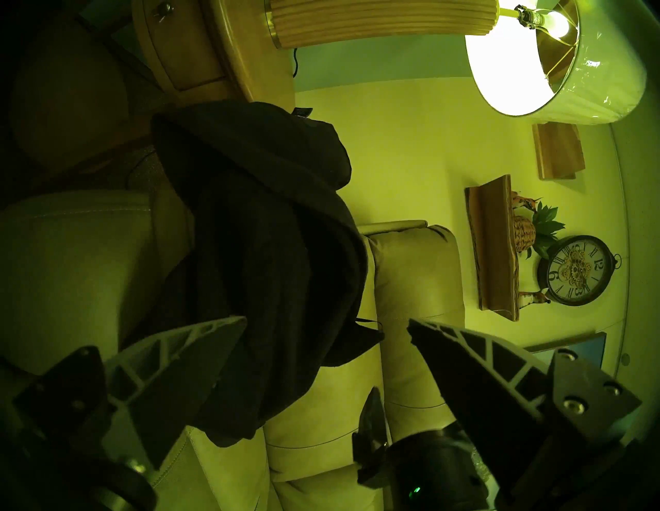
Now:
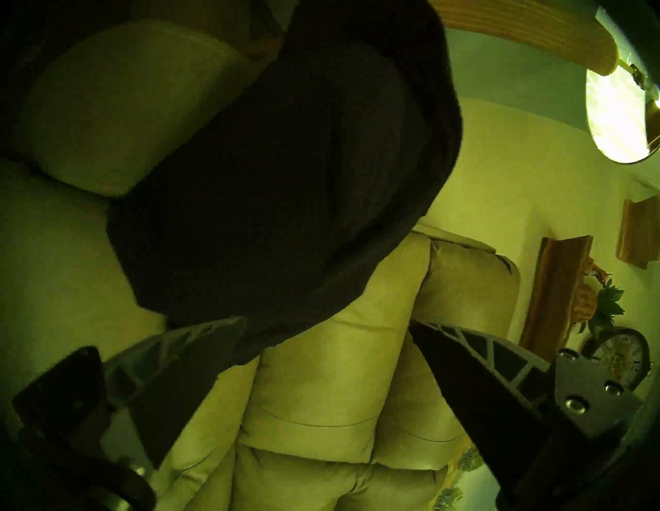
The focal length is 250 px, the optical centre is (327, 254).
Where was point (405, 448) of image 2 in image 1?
[418, 419]
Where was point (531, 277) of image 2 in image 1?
[466, 227]
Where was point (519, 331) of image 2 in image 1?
[474, 278]
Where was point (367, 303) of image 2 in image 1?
hidden
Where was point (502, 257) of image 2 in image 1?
[434, 227]
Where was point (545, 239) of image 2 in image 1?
[467, 189]
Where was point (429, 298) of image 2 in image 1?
[384, 288]
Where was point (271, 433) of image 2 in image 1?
[300, 462]
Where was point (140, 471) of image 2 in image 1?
on the gripper
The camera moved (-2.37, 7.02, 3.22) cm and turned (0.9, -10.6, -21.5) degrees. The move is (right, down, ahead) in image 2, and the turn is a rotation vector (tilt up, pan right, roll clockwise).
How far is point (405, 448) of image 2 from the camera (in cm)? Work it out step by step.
In image 1: (418, 419)
Lens distortion: too large to triangulate
Estimated depth ≈ 62.8 cm
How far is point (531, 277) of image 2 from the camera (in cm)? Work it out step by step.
In image 1: (466, 227)
Lens distortion: too large to triangulate
Estimated depth ≈ 100.3 cm
